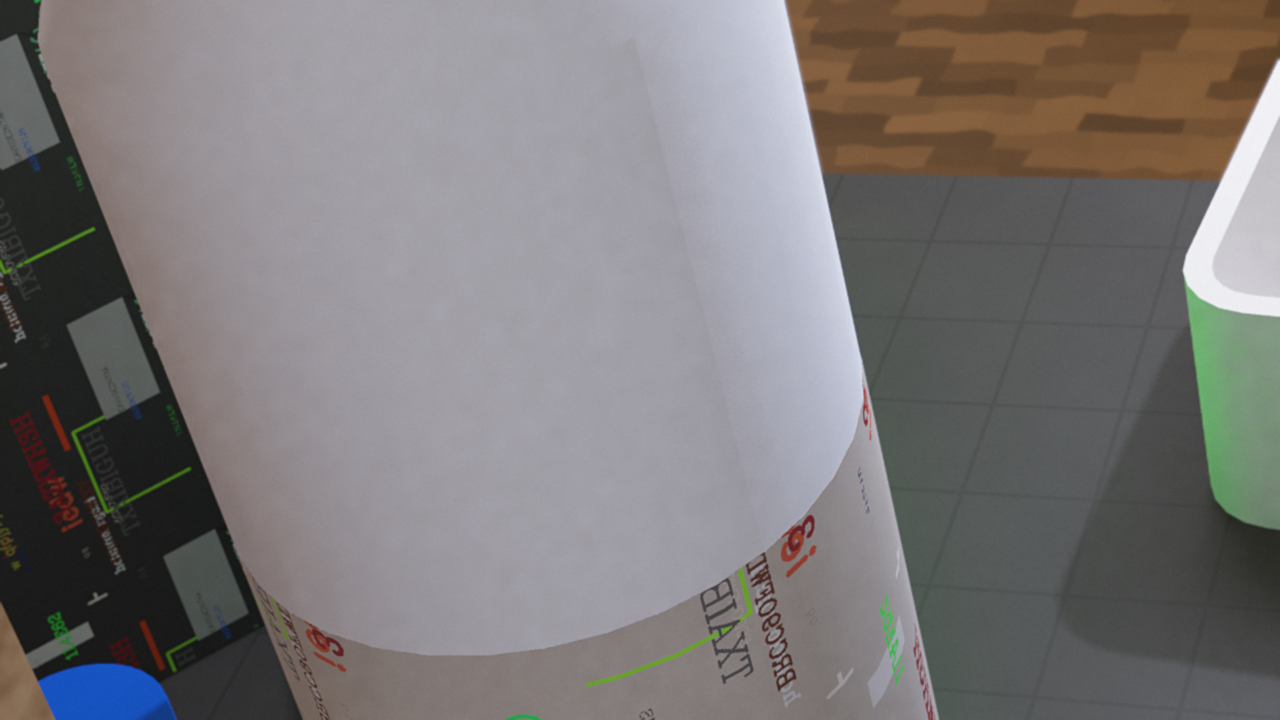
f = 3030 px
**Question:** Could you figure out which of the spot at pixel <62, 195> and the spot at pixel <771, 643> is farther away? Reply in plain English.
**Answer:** The spot at pixel <62, 195>, it's more distant.

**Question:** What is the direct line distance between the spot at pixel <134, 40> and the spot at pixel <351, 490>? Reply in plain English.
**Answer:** Best guess: 6 cm.

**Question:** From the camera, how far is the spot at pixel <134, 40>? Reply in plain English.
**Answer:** 34 cm from the camera.

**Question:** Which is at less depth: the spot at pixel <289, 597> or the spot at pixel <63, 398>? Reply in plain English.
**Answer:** The spot at pixel <289, 597> is the nearer one.

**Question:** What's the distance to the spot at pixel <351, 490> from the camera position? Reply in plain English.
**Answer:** 36 cm.

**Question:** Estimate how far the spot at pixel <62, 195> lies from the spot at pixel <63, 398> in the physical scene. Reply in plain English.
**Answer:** I'd say 4 cm.

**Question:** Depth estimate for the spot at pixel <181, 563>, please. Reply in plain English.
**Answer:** 61 cm or so.

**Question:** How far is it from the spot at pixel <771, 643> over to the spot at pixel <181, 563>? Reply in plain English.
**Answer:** Looks like 25 cm.

